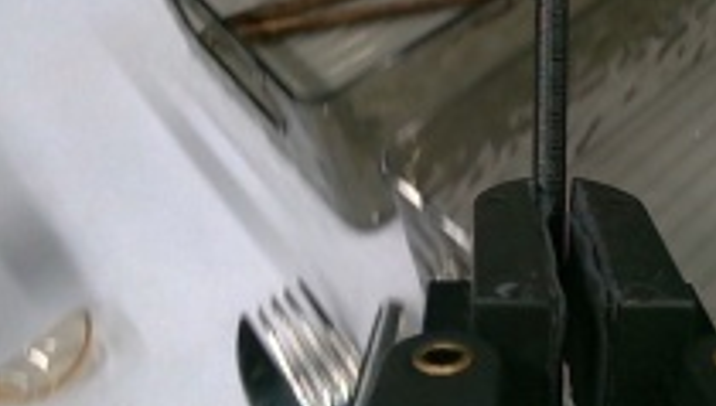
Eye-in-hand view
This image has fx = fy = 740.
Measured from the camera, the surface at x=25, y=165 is 348 mm away.
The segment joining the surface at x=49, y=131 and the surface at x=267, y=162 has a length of 107 mm.
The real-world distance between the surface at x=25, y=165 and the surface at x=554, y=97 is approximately 298 mm.
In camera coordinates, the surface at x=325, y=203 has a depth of 301 mm.
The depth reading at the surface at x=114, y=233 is 314 mm.
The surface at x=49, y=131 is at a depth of 357 mm.
